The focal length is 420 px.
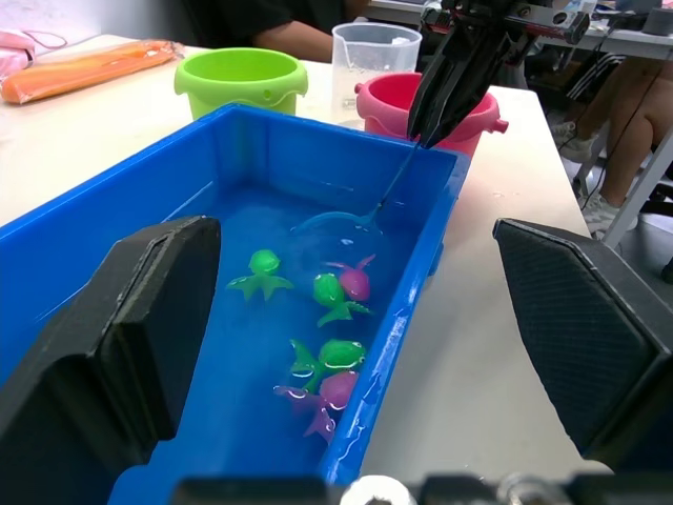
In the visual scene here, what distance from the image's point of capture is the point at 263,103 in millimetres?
334

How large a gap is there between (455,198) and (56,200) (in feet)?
0.687

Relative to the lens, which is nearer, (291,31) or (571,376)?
(571,376)

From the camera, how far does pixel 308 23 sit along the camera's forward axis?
3.105ft

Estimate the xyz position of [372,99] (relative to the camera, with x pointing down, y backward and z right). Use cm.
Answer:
(-11.3, -30.5, 2.8)

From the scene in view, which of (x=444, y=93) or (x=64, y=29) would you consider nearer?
(x=444, y=93)

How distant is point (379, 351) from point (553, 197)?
32.8 cm

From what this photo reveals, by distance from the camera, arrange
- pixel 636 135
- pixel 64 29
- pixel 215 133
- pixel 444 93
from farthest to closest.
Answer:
pixel 636 135 > pixel 64 29 > pixel 215 133 > pixel 444 93

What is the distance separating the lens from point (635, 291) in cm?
6.3

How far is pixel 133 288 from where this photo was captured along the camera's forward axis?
2.39 inches

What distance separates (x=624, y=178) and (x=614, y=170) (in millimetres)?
36

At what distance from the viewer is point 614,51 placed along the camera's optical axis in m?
0.958

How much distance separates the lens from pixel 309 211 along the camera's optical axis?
12.98 inches

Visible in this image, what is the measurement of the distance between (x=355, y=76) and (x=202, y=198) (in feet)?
0.788

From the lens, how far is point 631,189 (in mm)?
1280

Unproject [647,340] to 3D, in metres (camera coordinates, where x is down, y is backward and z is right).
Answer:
(0.012, -0.056, 0.043)

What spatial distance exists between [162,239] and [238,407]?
0.148m

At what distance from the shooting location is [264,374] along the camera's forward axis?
0.209 m

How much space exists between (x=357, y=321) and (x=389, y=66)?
316mm

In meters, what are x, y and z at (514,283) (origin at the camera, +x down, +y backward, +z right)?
(0.007, -0.091, 0.040)

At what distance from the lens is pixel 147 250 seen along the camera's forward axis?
0.223 feet

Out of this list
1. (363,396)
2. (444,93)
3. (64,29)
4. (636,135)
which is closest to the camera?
(363,396)

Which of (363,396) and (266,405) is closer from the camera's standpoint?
(363,396)
